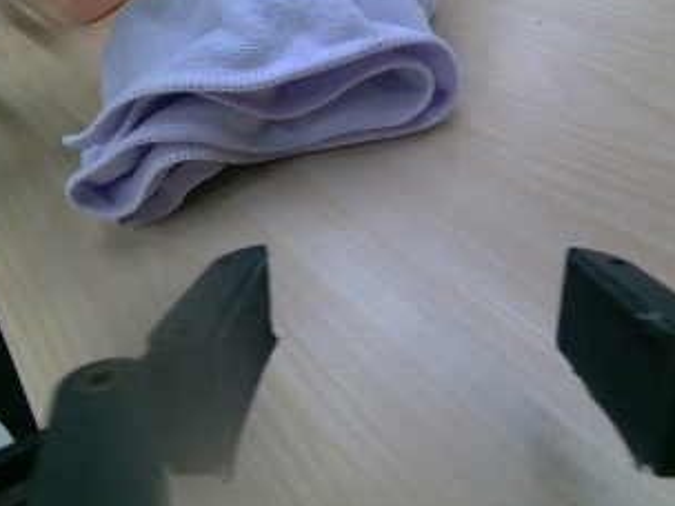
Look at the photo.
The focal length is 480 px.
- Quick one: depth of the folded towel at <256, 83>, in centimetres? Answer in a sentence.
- The range from the camera to the folded towel at <256, 83> is 17.3 centimetres.
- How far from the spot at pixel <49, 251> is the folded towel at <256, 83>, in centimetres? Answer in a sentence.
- The vector from the folded towel at <256, 83> to the spot at pixel <49, 251> has a length of 13.6 centimetres.
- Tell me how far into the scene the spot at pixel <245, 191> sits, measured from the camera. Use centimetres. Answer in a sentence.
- The spot at pixel <245, 191> is at a depth of 22.1 centimetres.
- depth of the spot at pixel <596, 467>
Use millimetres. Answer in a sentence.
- The range from the camera to the spot at pixel <596, 467> is 122 millimetres.
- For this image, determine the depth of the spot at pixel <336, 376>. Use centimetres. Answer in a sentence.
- The spot at pixel <336, 376> appears at a camera distance of 15.8 centimetres.
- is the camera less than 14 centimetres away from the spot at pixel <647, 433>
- Yes.
